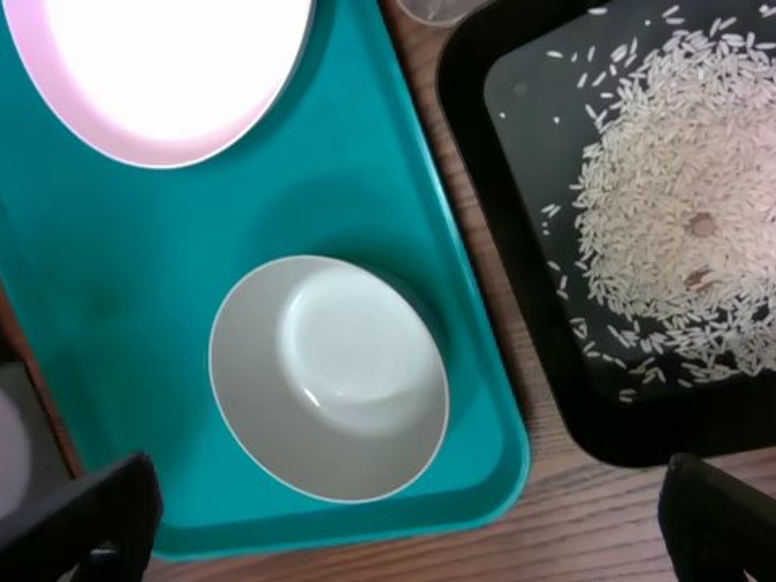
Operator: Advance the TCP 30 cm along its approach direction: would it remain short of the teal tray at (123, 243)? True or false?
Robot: False.
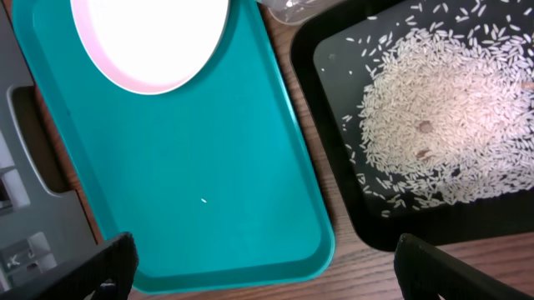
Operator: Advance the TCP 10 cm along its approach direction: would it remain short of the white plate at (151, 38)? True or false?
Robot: True.
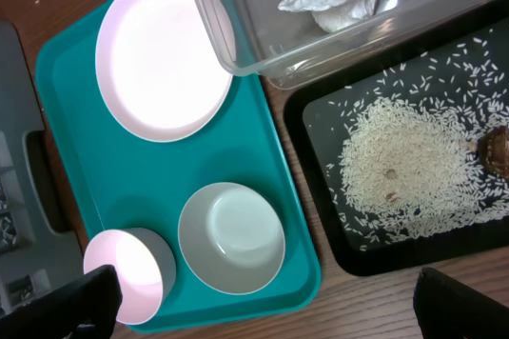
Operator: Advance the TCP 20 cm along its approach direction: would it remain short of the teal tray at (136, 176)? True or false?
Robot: True.
